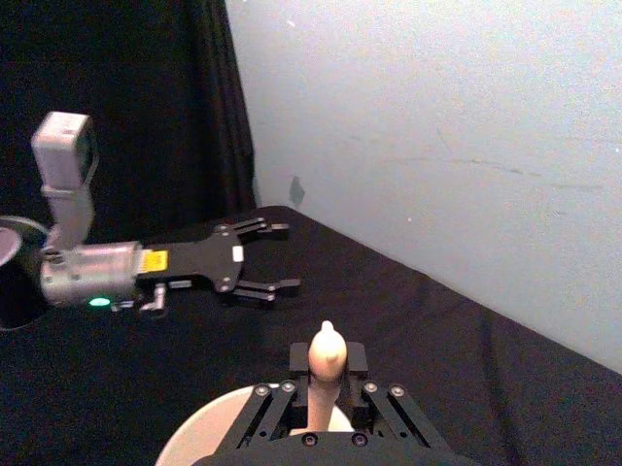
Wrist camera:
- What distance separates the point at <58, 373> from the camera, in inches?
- Roughly 17 inches from the viewpoint.
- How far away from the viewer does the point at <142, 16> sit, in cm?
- It's about 81 centimetres away.
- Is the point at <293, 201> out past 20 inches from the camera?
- Yes.
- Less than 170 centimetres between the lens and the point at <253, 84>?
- Yes.
